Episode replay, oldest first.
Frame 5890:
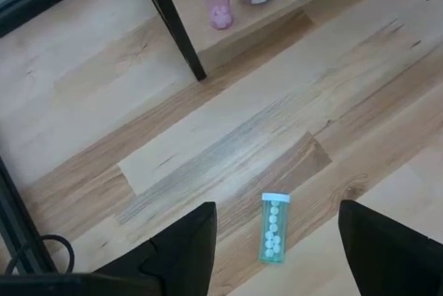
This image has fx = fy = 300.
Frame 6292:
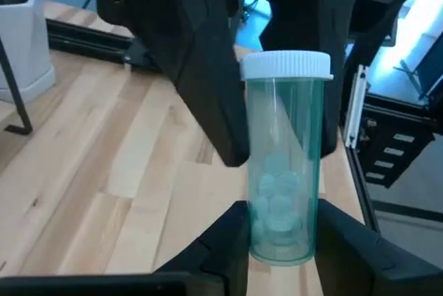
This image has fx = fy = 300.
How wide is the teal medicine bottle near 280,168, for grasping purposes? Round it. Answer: I'd put it at 2 cm.
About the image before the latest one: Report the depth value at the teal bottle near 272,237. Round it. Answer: About 28 cm.
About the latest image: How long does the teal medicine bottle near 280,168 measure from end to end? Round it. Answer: close to 6 cm
